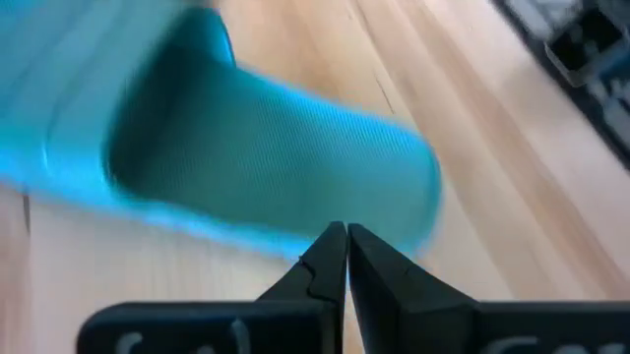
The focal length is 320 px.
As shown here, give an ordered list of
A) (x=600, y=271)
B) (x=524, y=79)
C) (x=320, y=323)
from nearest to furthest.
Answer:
(x=320, y=323) → (x=600, y=271) → (x=524, y=79)

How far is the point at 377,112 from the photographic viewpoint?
0.217 metres

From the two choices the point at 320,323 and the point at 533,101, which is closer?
the point at 320,323

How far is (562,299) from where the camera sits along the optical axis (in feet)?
0.586

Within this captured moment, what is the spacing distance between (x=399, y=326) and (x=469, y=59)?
263 millimetres

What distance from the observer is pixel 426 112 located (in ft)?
0.738

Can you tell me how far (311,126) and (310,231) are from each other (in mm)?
66

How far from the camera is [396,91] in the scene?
0.750 feet

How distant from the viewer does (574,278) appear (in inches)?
7.32

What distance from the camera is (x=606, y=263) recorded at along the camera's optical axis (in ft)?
0.641

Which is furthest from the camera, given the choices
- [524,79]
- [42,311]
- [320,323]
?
[524,79]

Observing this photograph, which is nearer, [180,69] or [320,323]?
[320,323]

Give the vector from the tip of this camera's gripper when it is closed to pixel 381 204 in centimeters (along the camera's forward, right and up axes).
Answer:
(7.2, 2.6, 0.6)

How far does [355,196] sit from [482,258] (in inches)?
3.20

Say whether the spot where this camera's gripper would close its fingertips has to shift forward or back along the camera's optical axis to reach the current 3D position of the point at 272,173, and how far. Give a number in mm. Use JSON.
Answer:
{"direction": "forward", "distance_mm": 69}

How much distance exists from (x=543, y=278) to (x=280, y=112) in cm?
18.3

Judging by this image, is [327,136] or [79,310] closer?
[79,310]

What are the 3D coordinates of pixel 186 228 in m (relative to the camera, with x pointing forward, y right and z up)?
(0.161, -0.066, -0.025)

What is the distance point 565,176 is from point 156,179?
26.5cm

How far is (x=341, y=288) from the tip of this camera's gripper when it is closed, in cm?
4.6

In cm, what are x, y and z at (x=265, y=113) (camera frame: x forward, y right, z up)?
(19.3, -3.2, 4.0)

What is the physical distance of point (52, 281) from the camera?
5.57 inches

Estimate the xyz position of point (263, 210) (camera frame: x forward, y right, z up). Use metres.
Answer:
(0.169, -0.029, -0.016)

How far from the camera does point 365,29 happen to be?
0.254 meters

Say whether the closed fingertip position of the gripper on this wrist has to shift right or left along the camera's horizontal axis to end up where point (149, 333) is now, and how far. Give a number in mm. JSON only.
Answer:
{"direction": "left", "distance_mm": 29}

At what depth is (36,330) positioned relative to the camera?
133mm
